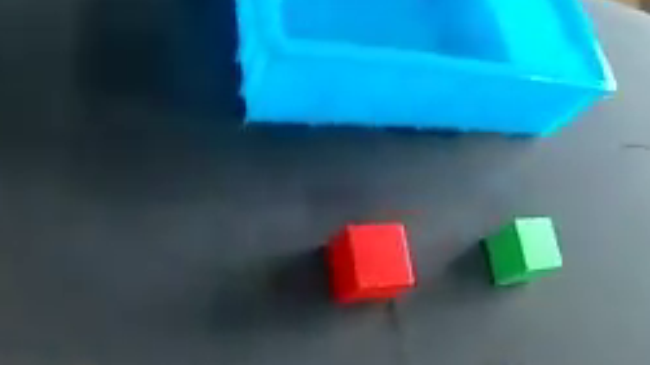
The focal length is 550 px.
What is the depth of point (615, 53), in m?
0.441
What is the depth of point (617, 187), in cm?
36.0
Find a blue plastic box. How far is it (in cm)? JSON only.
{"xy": [402, 3], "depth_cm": 36.3}
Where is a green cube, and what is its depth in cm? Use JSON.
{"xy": [521, 249], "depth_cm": 27.3}
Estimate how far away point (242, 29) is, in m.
0.295
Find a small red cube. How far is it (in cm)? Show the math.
Location: (371, 265)
Edges: (365, 224), (375, 298)
Apparent size = √((375 - 365)² + (298 - 224)²) = 75 px
True size ≈ 3.5 cm
Distance from the camera = focal length × true size / apparent size = 550 × 3.5 / 75 = 25.7 cm
